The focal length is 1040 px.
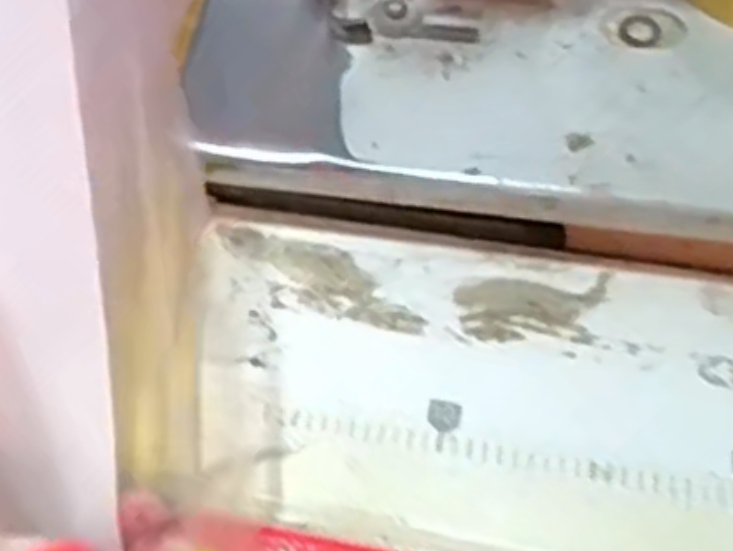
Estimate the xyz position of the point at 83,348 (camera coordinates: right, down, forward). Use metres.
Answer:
(-0.084, 0.022, 0.305)

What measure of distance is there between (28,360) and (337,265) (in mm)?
126

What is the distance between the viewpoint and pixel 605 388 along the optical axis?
357 mm

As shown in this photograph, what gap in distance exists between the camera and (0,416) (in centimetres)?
29.5

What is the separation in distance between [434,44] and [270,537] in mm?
176

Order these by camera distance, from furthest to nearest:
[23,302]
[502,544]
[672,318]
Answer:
[672,318] > [502,544] > [23,302]

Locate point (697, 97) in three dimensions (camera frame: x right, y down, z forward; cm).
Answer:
(10.9, -5.9, 34.6)

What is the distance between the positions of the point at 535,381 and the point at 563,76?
0.342 ft

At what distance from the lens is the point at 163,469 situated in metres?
0.338

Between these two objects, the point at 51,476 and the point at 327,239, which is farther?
the point at 327,239

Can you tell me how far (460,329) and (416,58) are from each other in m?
0.096

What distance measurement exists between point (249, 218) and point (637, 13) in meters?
0.159

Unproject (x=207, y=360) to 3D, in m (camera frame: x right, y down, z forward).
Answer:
(-0.057, 0.030, 0.369)

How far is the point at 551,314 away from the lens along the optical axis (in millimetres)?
370

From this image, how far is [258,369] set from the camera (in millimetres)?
368

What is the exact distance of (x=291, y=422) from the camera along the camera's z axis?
358mm

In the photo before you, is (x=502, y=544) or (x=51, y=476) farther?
(x=502, y=544)

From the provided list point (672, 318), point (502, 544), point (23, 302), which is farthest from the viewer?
point (672, 318)

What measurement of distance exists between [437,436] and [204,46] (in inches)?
6.43

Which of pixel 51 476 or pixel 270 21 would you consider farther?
pixel 270 21

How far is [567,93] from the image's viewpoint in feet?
1.148

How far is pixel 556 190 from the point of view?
0.335 metres

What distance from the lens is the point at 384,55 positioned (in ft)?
1.191
